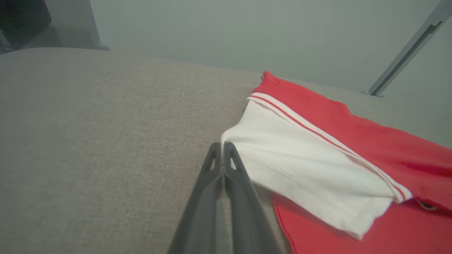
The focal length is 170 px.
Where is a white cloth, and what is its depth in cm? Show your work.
Position in the image: (303, 169)
Edge pixels: (231, 127), (381, 214)
Span in pixels = sqrt((381 - 231)**2 + (214 - 127)**2) = 173 px
True span ~ 14.0 cm
Distance = focal length * true span / span in pixels = 170 * 14.0 / 173 = 13.8 cm
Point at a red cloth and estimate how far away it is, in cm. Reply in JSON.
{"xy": [411, 230], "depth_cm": 12.8}
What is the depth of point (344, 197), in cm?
13.3
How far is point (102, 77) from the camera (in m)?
0.20
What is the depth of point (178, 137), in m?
0.16
